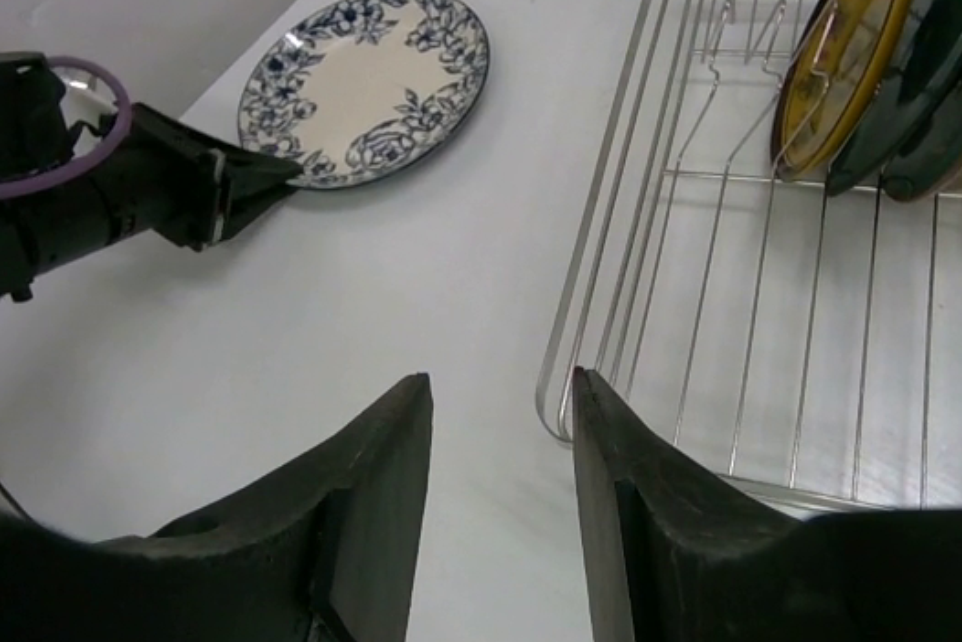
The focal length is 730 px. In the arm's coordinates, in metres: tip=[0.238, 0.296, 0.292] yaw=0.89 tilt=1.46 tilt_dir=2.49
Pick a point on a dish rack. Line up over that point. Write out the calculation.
Dish rack: pixel (855, 350)
Where the gripper would land: (645, 615)
Gap right in the picture ≈ 0.131 m
Gap up in the picture ≈ 0.131 m
Picture right, in the arm's axes = (cos(yaw), sin(yaw)) = (cos(0.89), sin(0.89)) = (0.629, 0.777)
Picture up, in the arm's axes = (-sin(yaw), cos(yaw)) = (-0.777, 0.629)
Move = gap right · picture right + gap up · picture up = 0.131 · (0.629, 0.777) + 0.131 · (-0.777, 0.629) = (-0.019, 0.184) m
Goal = tip + move = (0.238, 0.296) + (-0.019, 0.184) = (0.219, 0.480) m
Length of the move = √((-0.019)² + 0.184²) = 0.185 m
Already lined up (within 0.02 m)? 0.185 ≥ 0.02, so no
